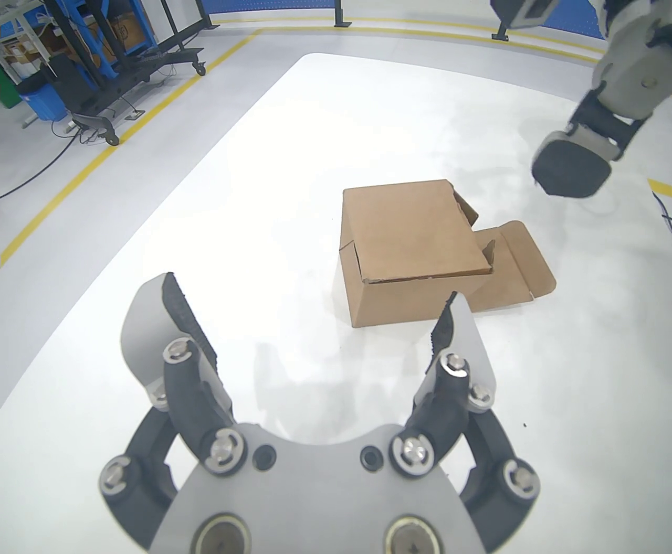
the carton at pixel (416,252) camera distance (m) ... 0.158
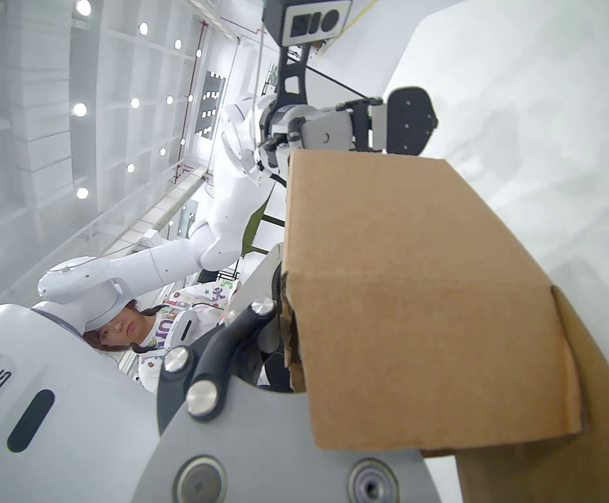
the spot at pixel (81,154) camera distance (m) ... 4.139
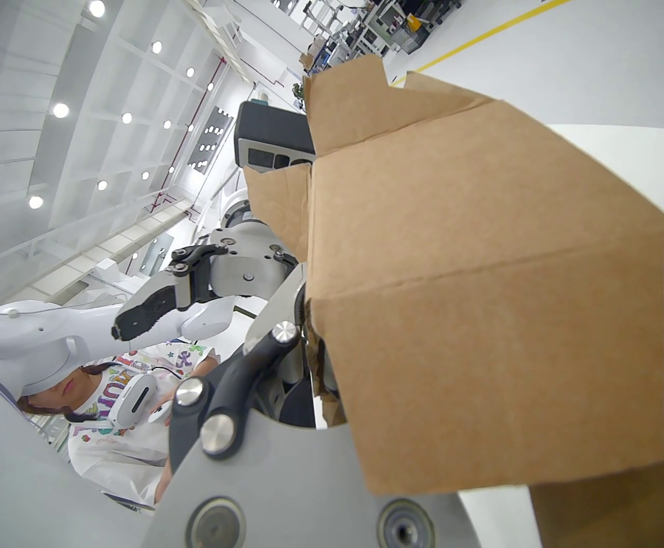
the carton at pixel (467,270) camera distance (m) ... 0.050
